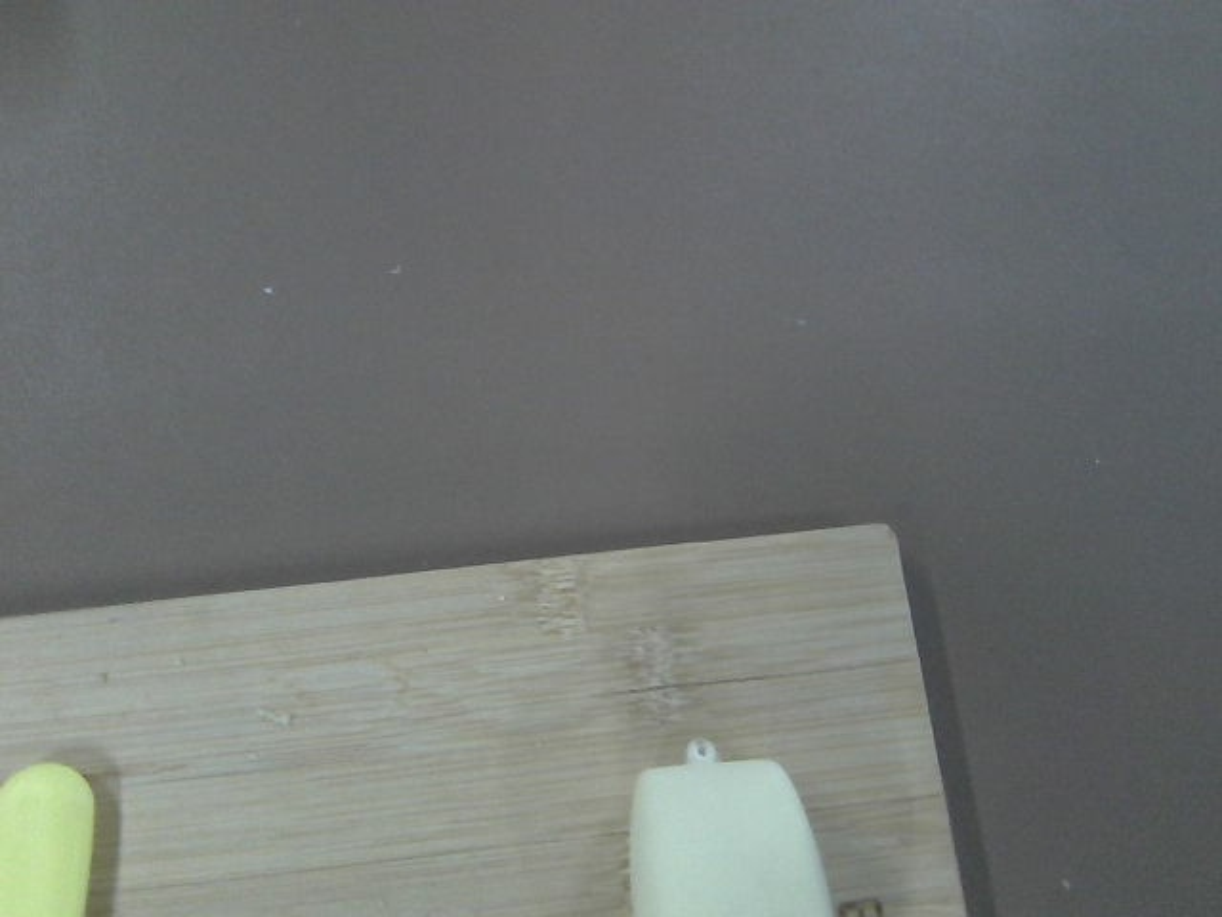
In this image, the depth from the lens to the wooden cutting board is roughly 206 millimeters.
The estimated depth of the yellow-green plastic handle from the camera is 194 millimeters.
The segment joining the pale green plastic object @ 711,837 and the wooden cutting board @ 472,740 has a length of 62 millimeters.
